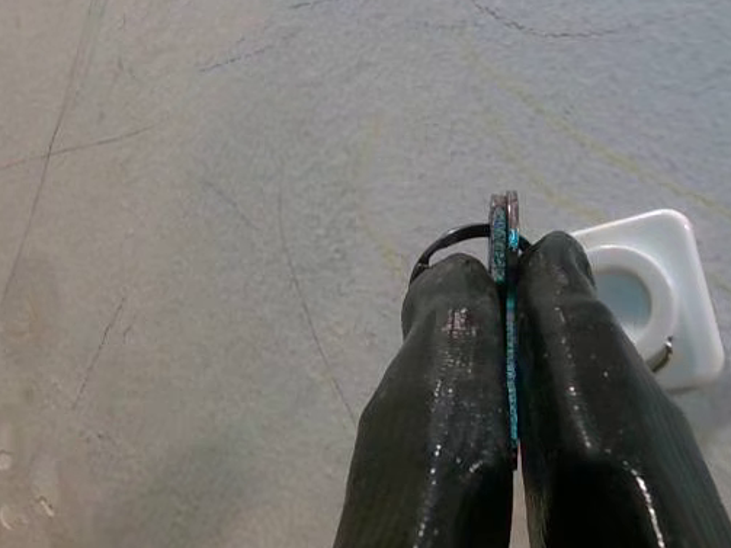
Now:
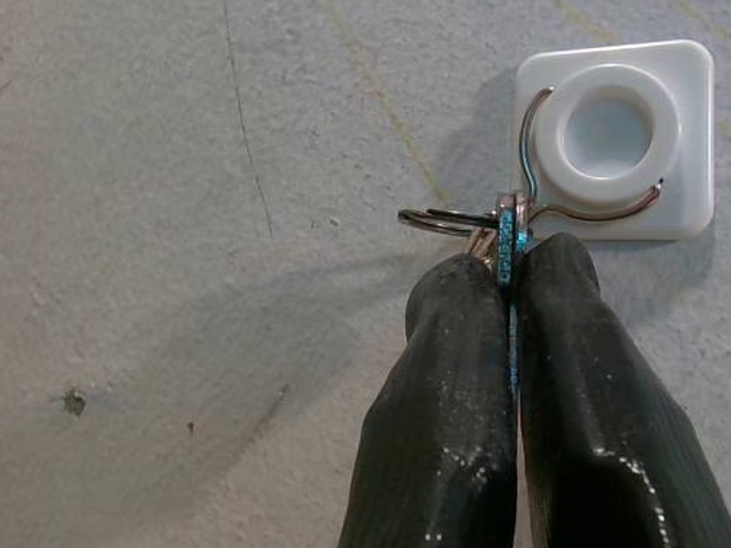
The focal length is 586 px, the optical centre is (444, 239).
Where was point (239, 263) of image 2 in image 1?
[334, 456]
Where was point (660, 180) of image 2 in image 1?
[669, 338]
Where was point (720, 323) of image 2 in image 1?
out of view
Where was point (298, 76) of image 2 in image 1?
[351, 286]
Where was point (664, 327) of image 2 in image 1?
hidden
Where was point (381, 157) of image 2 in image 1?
hidden
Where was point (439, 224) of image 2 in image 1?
hidden
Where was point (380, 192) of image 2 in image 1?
hidden
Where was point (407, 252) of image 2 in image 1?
hidden
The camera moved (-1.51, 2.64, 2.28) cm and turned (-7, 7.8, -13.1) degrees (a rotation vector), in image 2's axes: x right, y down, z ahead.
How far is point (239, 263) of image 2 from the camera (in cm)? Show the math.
Same point in image 1: (334, 456)
Lens distortion: small
Corrected for the turn = (334, 456) rotated by (7, -7.8, 13.1) degrees = (215, 346)
Shift in y = 346 - 263 = 83 px
Pixels from centre = 346 - 239 = 107 px
Depth = (focal length · move down - pixels from centre · move ahead) / shift = (586 · 2.64 - 107 · 2.28) / 83 = (1547.04 - 243.96) / 83 = 1303.08 / 83 = 15.7 cm
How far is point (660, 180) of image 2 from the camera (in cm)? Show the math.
Same point in image 1: (669, 338)
Lens distortion: small
Corrected for the turn = (669, 338) rotated by (7, -7.8, 13.1) degrees = (561, 300)
Shift in y = 300 - 180 = 120 px
Pixels from centre = 300 - 239 = 61 px
Depth = (focal length · move down - pixels from centre · move ahead) / shift = (586 · 2.64 - 61 · 2.28) / 120 = (1547.04 - 139.08) / 120 = 1407.96 / 120 = 11.7 cm
